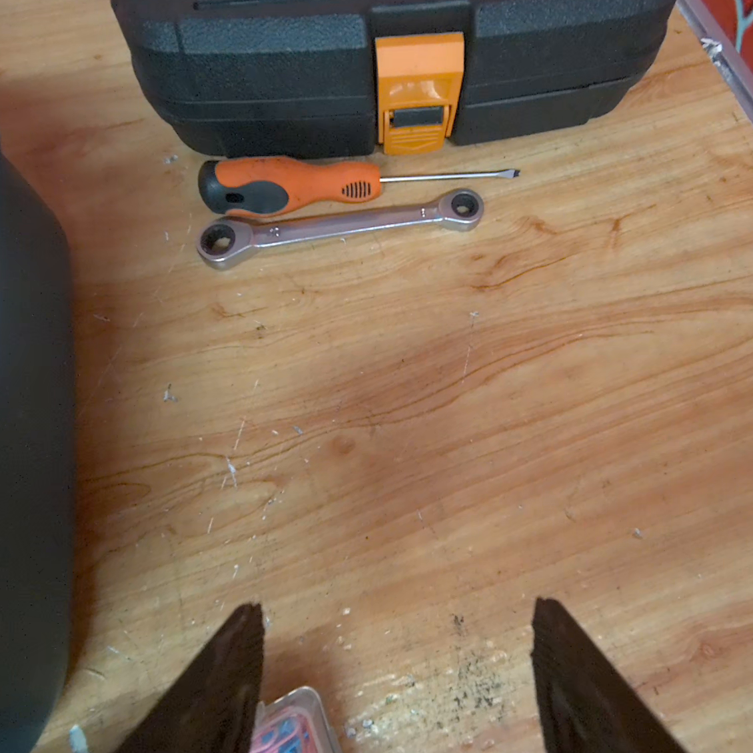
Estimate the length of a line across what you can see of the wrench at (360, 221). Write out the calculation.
Physical span: about 14.0 cm
Endpoints: (196, 247), (483, 202)
Span in pixels = sqrt((483 - 196)^2 + (247 - 202)^2) = 291 px
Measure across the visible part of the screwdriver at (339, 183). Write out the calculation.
Physical span: about 15.7 cm
Endpoints: (199, 189), (516, 176)
Span in pixels = sqrt((516 - 199)^2 + (189 - 176)^2) = 317 px
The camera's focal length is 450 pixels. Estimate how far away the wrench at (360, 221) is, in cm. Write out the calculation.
Depth = focal length * physical span / span in pixels = 450 * 14.0 / 291 = 21.6 cm
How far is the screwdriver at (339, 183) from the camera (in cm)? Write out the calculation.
Depth = focal length * physical span / span in pixels = 450 * 15.7 / 317 = 22.3 cm
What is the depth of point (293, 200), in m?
0.21
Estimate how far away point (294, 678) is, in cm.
16.7
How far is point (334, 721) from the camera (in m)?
0.16
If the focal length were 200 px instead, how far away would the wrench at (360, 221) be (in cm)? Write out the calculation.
Depth = focal length * physical span / span in pixels = 200 * 14.0 / 291 = 9.6 cm
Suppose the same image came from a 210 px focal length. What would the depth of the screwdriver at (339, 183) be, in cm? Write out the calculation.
Depth = focal length * physical span / span in pixels = 210 * 15.7 / 317 = 10.4 cm
